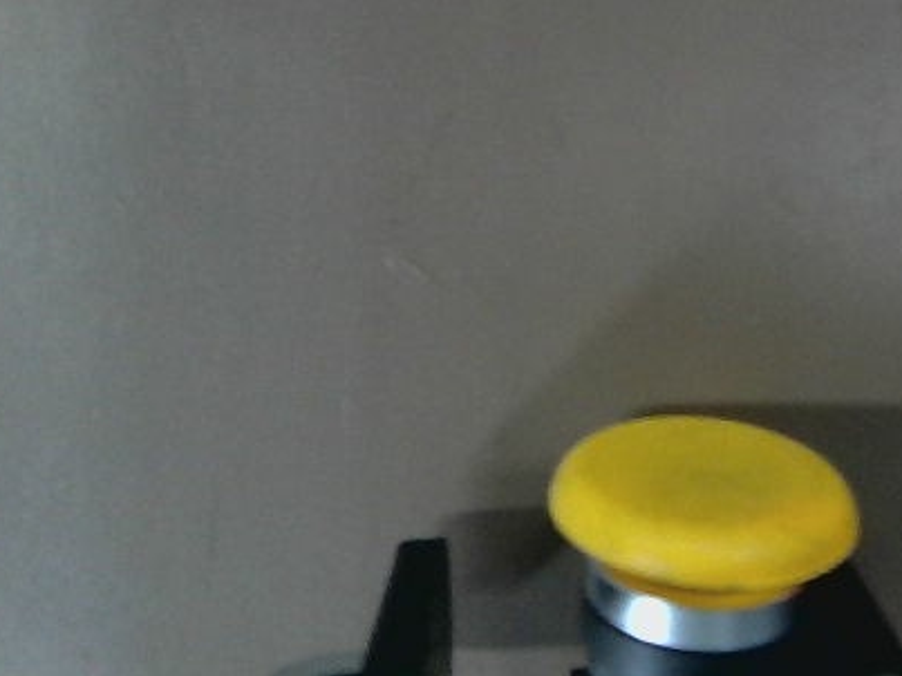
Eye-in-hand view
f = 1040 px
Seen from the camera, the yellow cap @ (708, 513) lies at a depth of 0.125 metres.
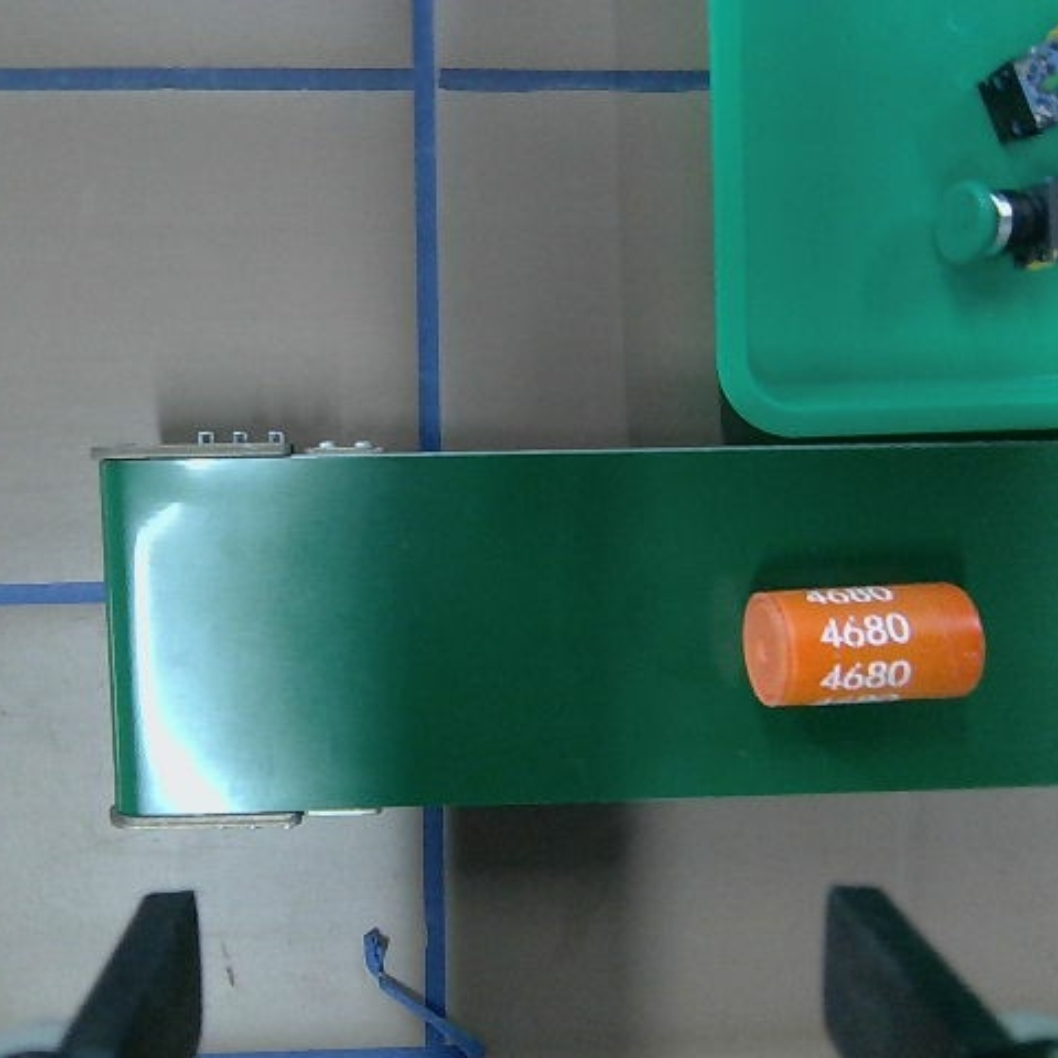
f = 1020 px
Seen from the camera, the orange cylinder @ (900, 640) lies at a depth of 0.404 metres.
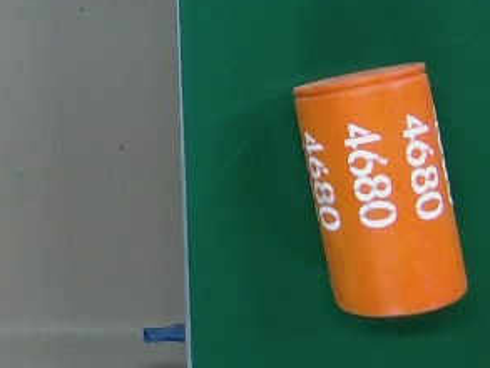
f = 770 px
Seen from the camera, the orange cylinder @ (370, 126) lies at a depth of 0.263 metres.
